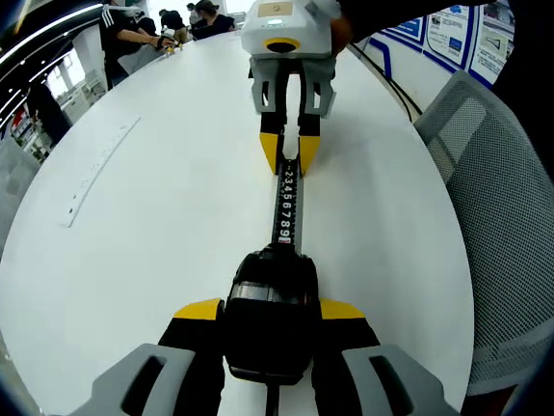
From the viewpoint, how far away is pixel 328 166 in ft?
0.79

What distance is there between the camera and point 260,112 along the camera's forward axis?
19.7cm

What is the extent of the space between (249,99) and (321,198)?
255 mm

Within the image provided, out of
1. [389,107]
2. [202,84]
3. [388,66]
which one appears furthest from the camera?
[388,66]

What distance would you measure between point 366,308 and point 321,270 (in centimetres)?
5.5

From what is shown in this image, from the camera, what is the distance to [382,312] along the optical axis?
0.15 m

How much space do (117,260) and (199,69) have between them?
2.083ft

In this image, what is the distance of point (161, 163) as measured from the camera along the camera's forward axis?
0.26 m

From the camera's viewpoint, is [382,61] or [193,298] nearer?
[193,298]

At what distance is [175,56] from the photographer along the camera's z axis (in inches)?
31.32

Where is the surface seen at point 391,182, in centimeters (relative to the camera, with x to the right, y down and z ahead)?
(14.2, -3.1, 22.4)

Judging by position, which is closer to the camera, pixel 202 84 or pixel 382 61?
pixel 202 84

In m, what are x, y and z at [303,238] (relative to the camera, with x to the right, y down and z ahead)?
(0.025, 0.029, 0.191)

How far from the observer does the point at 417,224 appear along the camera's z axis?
0.19 metres

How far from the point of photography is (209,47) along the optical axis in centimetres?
78.6

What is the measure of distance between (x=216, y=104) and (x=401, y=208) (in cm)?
35.9

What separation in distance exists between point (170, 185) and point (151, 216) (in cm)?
4.7

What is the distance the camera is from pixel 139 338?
13.4 centimetres

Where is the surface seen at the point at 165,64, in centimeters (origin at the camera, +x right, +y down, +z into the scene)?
(-55.2, -70.9, 70.9)

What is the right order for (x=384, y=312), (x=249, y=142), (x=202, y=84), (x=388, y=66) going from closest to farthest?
(x=384, y=312) → (x=249, y=142) → (x=202, y=84) → (x=388, y=66)

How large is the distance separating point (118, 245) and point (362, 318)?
0.26 m

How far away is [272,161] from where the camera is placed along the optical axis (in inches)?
8.63

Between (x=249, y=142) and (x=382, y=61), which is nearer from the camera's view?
(x=249, y=142)
